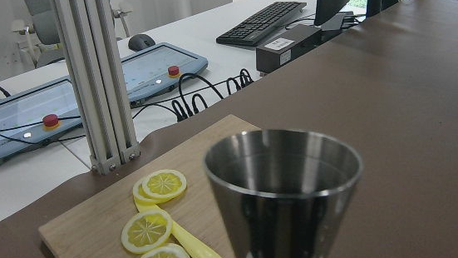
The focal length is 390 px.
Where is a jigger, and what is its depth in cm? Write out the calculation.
Location: (291, 225)
Opposite edges: (218, 205), (347, 205)
Apparent size = 347 - 218 = 129 px
True size ≈ 6.4 cm
Depth = focal length × true size / apparent size = 390 × 6.4 / 129 = 19.3 cm
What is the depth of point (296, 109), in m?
0.706
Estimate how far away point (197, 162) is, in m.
0.559
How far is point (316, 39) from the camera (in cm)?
115.3
